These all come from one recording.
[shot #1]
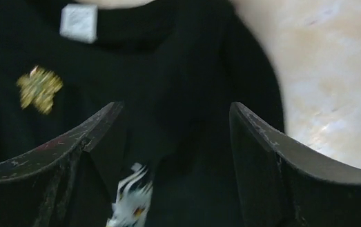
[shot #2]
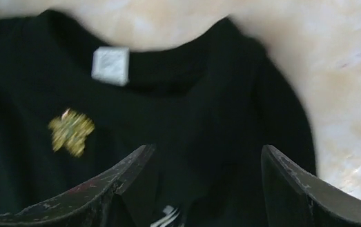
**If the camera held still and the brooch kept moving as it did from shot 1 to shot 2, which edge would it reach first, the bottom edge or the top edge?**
the bottom edge

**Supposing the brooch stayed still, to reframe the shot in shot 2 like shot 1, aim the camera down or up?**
down

